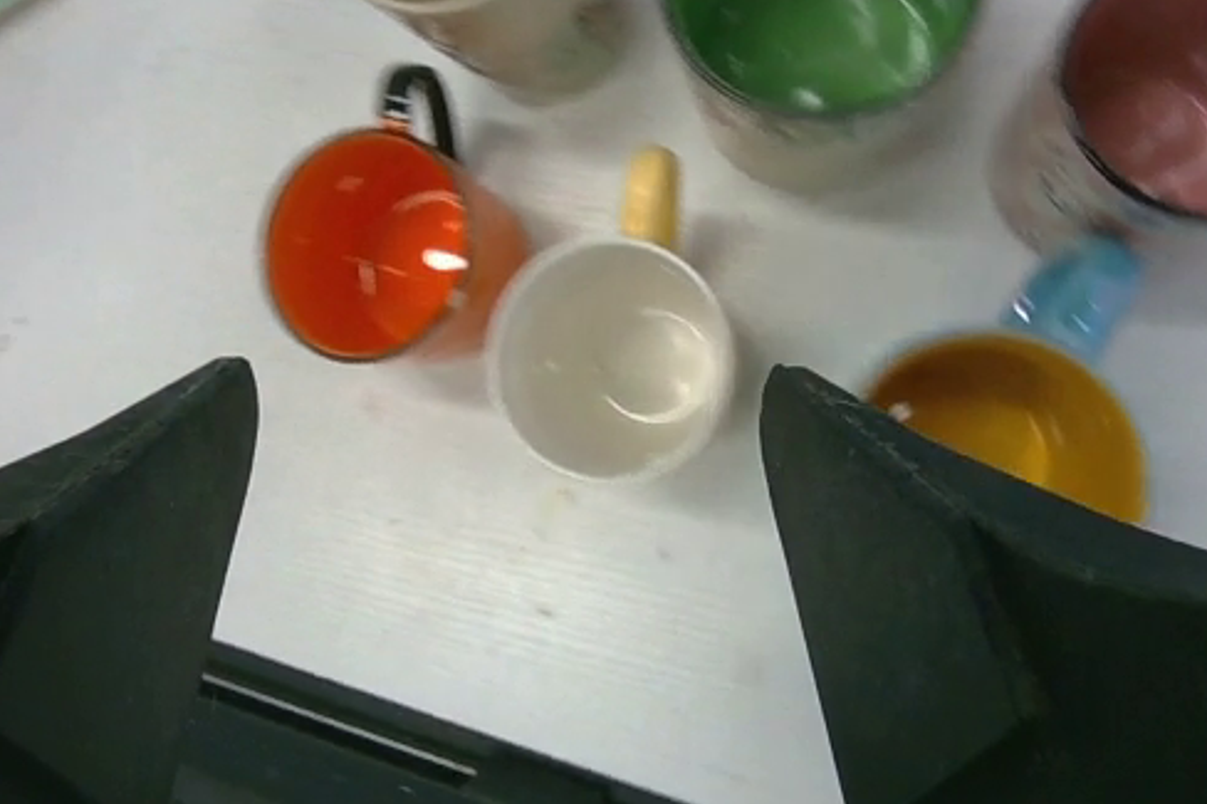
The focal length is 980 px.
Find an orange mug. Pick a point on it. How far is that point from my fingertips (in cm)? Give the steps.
Where the fingertips would meet: at (507, 384), depth ≈ 14.9 cm
Orange mug: at (392, 253), depth ≈ 44.6 cm
Forward = object depth − fingertip depth = 44.6 − 14.9 = 29.7 cm
Right of the fingertips ≈ -5.8 cm
Down from the fingertips ≈ -2.2 cm
Distance = √(forward² + right² + down²) = √(29.7² + (-5.8)² + (-2.2)²) = 30.3 cm
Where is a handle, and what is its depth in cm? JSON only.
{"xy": [1079, 295], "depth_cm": 28.2}
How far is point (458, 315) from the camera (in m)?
0.36
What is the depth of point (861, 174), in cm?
37.3
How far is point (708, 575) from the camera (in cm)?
39.6
